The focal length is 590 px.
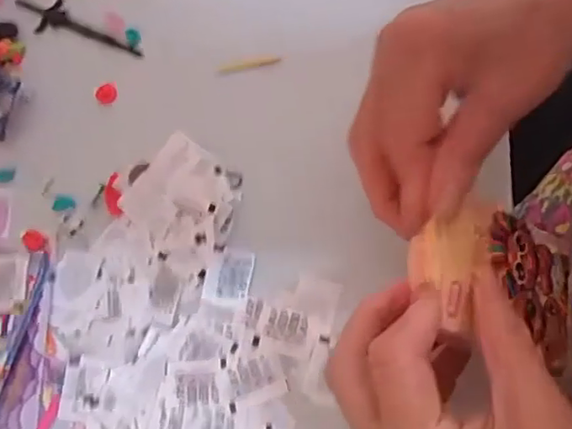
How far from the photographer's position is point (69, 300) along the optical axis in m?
0.327

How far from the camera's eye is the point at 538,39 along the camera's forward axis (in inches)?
9.03

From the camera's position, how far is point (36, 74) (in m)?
0.377

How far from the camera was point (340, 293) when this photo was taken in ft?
1.010

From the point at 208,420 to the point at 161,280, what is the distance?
7.8 centimetres

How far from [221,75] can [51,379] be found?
0.198 metres

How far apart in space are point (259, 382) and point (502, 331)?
13.2cm

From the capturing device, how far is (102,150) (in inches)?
13.92

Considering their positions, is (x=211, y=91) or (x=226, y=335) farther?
(x=211, y=91)

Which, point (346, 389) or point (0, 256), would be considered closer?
point (346, 389)

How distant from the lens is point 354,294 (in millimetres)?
308

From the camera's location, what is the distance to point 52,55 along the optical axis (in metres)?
0.381

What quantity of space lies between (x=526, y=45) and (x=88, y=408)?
0.268m

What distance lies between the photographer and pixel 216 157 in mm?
342

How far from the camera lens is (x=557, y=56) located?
23.5 centimetres

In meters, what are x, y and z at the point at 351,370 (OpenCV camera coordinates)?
(0.026, 0.062, 0.231)

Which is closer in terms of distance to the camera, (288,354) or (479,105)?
(479,105)

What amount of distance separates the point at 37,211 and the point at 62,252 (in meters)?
0.031

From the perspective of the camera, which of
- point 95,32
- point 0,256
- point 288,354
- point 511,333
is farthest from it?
point 95,32

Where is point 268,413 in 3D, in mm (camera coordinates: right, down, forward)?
(-9, 100, 297)

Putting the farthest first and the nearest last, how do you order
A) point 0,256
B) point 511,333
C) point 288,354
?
1. point 0,256
2. point 288,354
3. point 511,333

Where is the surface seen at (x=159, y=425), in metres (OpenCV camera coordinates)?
(-0.064, 0.106, 0.299)

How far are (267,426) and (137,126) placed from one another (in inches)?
7.43
